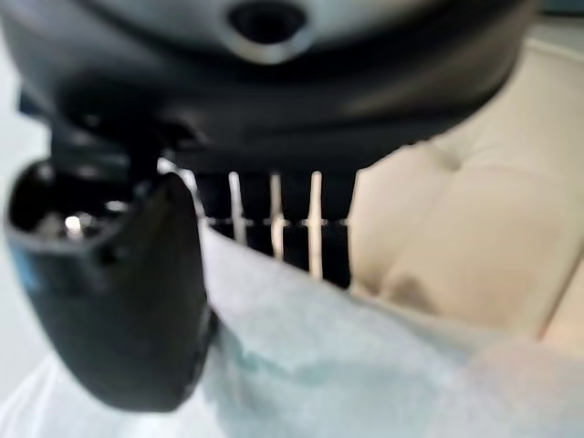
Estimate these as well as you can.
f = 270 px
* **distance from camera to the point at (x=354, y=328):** 116 mm
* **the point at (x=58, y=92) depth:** 49 mm
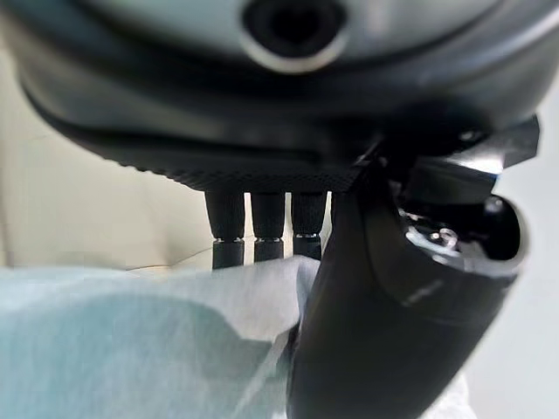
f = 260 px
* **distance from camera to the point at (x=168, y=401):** 119 mm
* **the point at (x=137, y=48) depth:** 48 mm
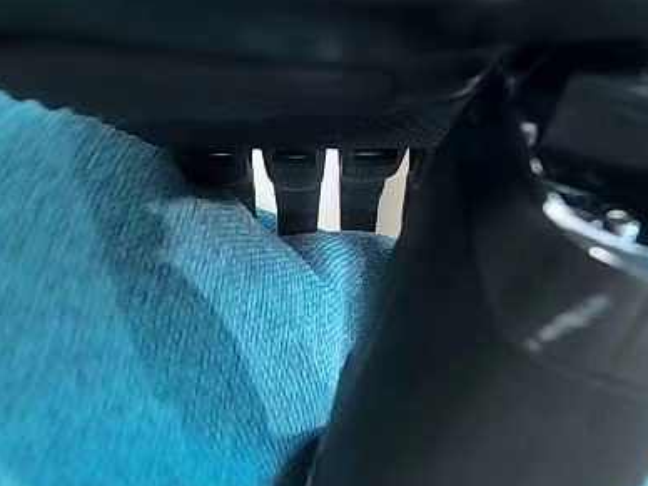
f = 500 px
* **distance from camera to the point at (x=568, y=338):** 61 mm
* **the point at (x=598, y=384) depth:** 63 mm
